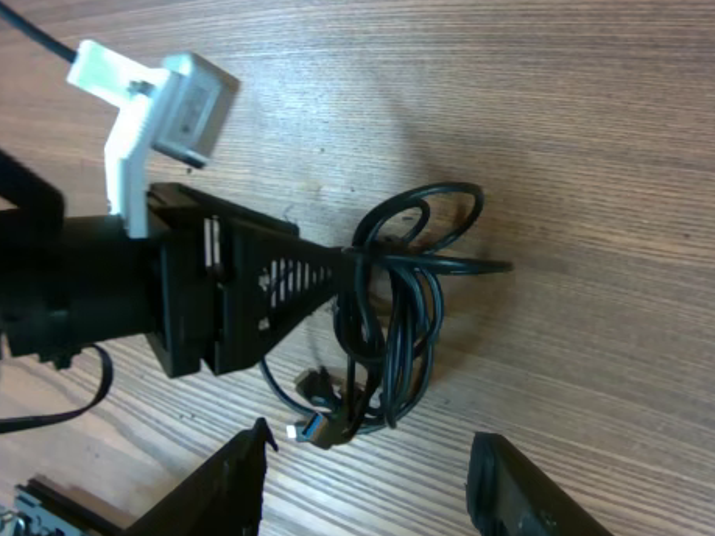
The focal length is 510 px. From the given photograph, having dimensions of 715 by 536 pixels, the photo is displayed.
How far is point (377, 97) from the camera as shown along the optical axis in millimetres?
344

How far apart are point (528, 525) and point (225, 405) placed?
0.399 meters

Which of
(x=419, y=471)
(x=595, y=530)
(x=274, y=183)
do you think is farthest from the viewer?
(x=274, y=183)

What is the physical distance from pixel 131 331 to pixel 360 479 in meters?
0.226

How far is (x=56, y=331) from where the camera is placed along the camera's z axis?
20.3cm

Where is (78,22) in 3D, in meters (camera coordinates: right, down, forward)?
(-0.257, -0.227, 0.472)

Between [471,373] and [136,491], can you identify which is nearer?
[471,373]

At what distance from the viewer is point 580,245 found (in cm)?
29.4

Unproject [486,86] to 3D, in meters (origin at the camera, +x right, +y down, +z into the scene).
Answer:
(0.080, -0.113, 0.311)

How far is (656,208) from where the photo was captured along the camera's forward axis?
27.4cm

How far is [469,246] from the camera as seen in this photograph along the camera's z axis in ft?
1.063

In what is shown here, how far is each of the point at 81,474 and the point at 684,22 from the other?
25.00 inches

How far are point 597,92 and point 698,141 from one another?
5.9 cm

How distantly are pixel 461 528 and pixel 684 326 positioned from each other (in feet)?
0.645

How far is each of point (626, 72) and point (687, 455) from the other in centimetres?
21.9

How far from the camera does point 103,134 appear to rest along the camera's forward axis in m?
0.469

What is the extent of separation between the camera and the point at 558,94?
0.960ft

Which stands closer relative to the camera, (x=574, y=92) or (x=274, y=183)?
(x=574, y=92)

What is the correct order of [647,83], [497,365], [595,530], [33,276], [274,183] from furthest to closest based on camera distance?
[274,183] > [497,365] > [647,83] > [33,276] > [595,530]

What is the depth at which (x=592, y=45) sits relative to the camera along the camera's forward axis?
282 mm

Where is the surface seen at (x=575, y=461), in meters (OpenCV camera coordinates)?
(0.135, 0.120, 0.305)

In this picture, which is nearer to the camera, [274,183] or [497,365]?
[497,365]

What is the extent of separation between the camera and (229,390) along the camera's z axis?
0.427 meters
